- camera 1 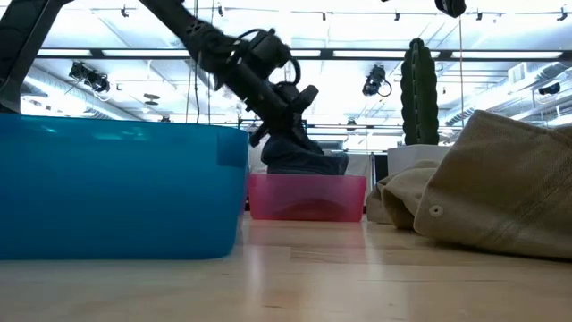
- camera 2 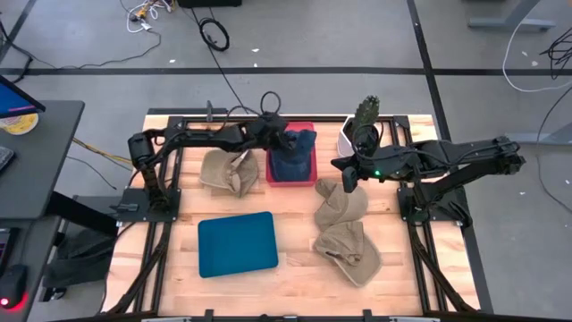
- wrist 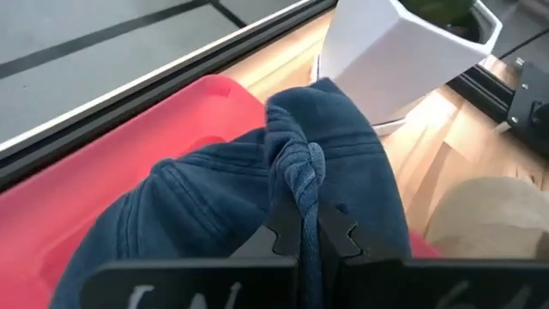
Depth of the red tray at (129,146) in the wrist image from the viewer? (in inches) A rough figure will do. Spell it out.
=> Seven inches
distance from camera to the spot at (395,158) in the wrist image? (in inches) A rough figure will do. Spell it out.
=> Twelve inches
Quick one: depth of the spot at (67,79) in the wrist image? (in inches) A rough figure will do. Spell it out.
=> Forty-nine inches
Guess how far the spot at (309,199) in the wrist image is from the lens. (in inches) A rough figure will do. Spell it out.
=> Four inches
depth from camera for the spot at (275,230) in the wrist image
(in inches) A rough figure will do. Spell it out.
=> Three inches
